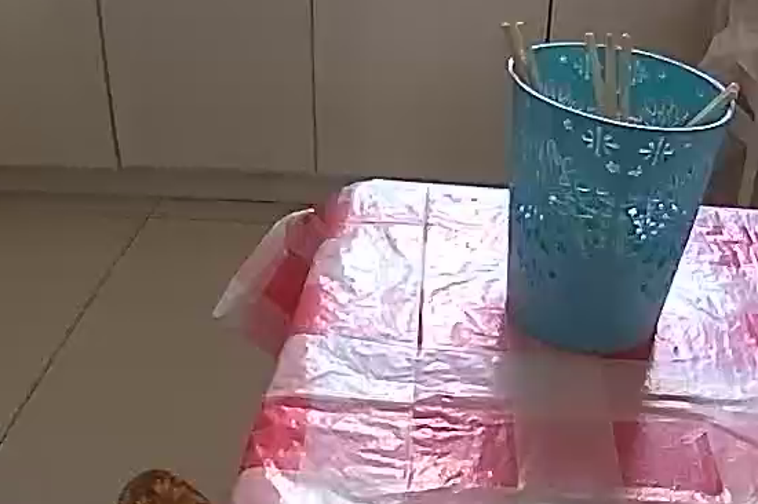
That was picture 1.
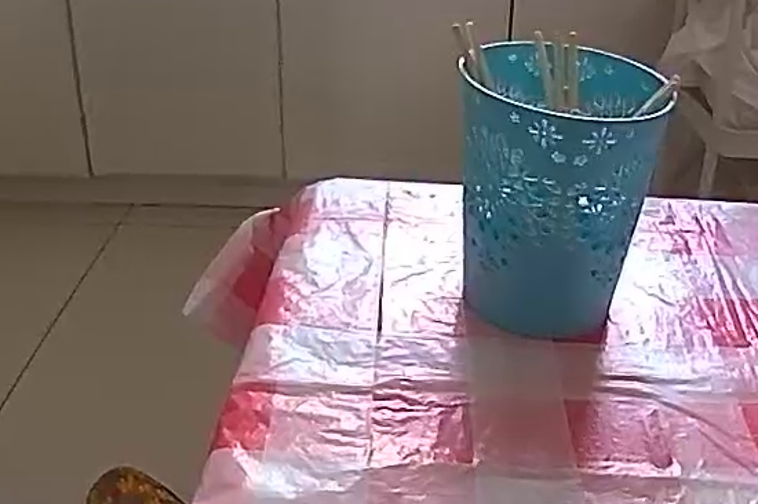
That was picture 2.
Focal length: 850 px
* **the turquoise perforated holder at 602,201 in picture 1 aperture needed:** 111 mm
